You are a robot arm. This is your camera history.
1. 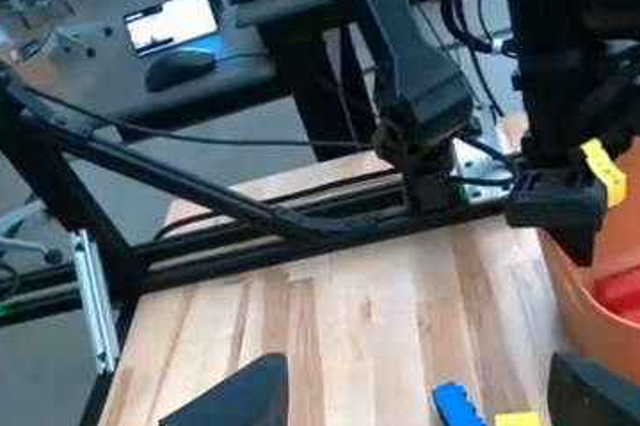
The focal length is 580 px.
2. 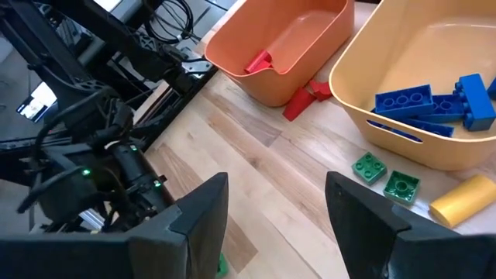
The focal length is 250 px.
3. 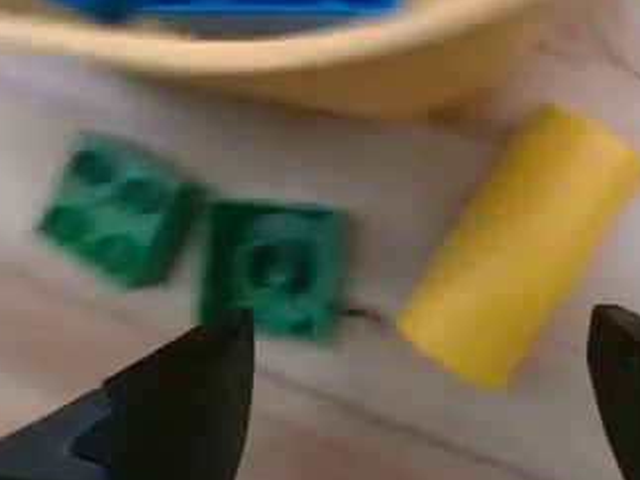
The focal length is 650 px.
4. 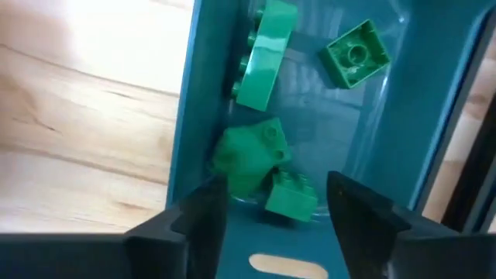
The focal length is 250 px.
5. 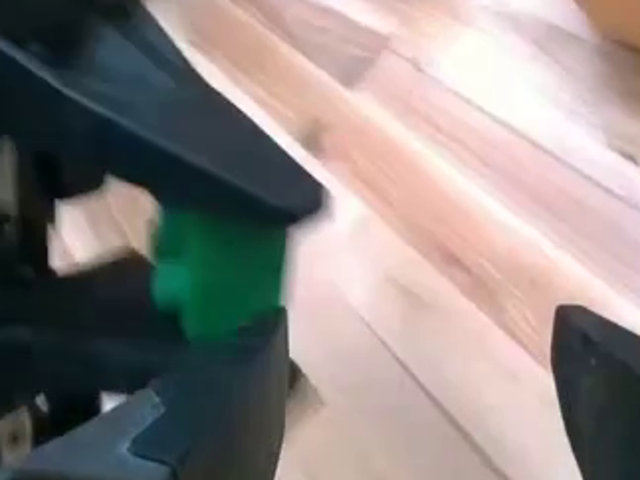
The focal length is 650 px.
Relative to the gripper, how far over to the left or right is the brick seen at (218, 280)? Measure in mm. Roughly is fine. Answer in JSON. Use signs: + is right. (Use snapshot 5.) {"right_mm": -36}
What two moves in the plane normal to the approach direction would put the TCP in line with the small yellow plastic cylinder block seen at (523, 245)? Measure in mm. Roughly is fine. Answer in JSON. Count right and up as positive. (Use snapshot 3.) {"right_mm": 25, "up_mm": 3}
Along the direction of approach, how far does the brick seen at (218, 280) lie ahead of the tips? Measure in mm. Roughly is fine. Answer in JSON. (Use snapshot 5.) {"result_mm": 13}
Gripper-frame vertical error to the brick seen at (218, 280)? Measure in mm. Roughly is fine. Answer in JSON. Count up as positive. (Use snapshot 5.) {"up_mm": 4}
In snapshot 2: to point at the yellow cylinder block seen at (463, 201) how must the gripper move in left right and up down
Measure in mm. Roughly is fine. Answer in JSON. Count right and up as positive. {"right_mm": 216, "up_mm": -98}
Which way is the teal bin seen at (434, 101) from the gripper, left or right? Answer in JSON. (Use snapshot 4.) {"result": "right"}
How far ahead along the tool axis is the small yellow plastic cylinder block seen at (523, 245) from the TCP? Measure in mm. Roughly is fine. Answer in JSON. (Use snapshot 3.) {"result_mm": 34}
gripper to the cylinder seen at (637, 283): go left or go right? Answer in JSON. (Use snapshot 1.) {"result": "right"}
